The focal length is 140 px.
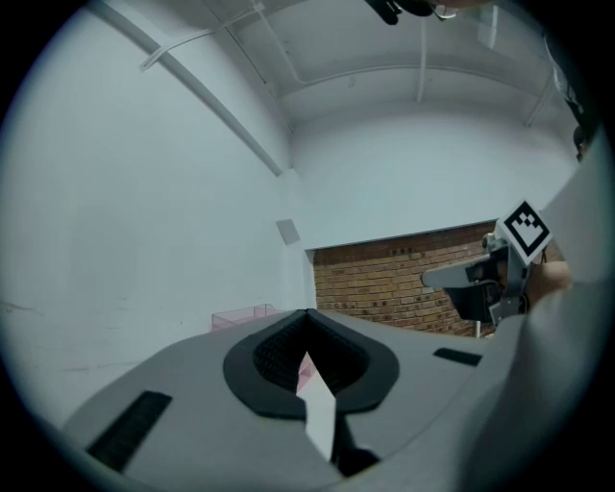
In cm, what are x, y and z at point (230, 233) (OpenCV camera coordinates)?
(-38.4, -5.6, 67.7)

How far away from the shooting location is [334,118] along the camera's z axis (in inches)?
52.44

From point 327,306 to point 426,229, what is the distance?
0.992 m

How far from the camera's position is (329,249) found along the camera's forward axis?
127.2 centimetres

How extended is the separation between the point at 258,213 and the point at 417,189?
1214 millimetres

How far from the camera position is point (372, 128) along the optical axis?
1.157 metres

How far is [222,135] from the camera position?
25.29 inches

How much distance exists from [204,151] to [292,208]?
695 mm

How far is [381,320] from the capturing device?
0.992 metres

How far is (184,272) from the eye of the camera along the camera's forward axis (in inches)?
17.08

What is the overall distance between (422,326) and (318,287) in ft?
3.020

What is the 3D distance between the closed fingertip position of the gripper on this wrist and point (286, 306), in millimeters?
1069

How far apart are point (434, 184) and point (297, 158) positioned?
130.1 cm

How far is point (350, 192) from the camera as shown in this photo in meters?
1.128

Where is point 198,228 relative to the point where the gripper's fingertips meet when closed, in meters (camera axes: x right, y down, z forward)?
(-0.453, -0.119, 0.404)

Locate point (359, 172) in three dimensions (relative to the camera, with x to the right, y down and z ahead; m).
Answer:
(0.456, -0.616, 1.127)

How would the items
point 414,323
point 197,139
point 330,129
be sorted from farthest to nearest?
point 330,129 → point 414,323 → point 197,139

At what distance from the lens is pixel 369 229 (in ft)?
3.375

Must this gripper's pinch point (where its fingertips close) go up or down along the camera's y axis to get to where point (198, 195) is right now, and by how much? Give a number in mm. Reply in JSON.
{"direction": "up", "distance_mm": 262}

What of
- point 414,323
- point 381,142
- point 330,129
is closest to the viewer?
point 414,323

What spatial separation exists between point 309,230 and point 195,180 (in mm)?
866

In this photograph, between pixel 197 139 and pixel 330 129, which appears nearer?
pixel 197 139

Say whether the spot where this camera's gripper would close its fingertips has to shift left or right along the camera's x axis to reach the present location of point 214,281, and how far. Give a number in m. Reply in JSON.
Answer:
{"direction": "left", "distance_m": 0.405}

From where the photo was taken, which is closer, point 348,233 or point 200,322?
point 200,322

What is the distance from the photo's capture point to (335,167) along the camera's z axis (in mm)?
1211

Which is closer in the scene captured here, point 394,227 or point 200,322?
point 200,322

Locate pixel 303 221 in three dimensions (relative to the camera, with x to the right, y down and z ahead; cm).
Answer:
(-2.9, -19.3, 121.9)
